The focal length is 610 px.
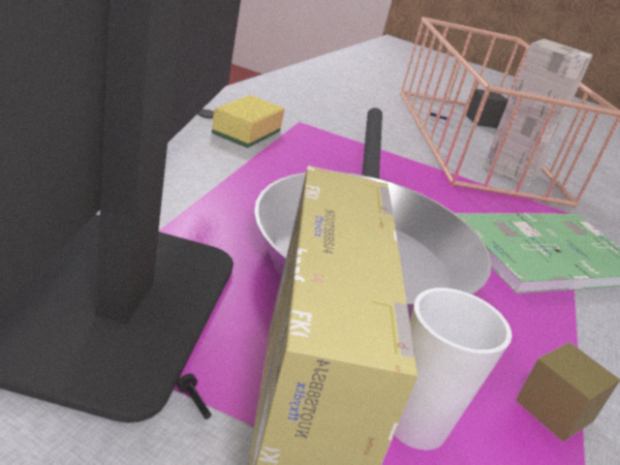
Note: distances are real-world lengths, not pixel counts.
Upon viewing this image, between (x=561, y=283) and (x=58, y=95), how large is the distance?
21.70 inches

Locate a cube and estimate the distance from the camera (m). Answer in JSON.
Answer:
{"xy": [489, 109], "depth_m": 1.108}

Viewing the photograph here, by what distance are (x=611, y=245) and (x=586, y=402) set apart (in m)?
0.37

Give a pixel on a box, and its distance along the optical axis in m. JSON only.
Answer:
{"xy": [542, 78], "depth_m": 0.853}

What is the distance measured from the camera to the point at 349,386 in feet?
0.92

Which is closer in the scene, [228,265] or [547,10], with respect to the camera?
[228,265]

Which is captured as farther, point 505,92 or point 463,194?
point 463,194

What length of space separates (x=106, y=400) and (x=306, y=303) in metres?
0.18

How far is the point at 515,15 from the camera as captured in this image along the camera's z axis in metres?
1.48

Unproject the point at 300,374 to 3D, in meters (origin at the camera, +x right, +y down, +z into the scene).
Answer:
(-0.004, 0.065, 0.279)

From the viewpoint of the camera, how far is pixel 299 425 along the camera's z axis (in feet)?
0.97

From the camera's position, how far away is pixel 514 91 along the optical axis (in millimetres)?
789

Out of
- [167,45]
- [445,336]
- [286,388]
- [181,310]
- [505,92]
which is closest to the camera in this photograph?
[286,388]

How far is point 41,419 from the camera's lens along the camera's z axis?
0.40 m

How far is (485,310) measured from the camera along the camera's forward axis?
430 millimetres

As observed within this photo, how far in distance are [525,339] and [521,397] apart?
0.09 metres

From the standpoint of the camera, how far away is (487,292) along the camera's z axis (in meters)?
0.64

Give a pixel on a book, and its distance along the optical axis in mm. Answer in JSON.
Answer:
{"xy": [547, 251], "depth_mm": 716}

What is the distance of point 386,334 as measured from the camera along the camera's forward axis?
29.6 centimetres

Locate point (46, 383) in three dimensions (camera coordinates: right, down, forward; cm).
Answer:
(-17.6, 10.0, 40.8)
